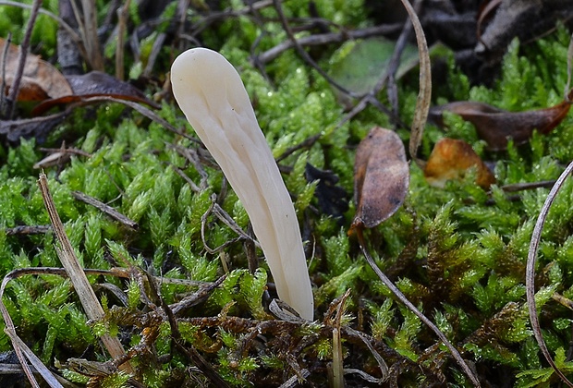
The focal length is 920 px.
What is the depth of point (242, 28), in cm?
20.5
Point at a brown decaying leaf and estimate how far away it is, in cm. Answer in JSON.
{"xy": [505, 120], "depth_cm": 16.9}
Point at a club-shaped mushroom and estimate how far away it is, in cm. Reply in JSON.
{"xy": [245, 164], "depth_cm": 11.8}
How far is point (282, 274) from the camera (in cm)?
12.6
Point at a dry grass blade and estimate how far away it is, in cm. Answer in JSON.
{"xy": [79, 273], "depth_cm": 12.7}
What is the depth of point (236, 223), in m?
0.140
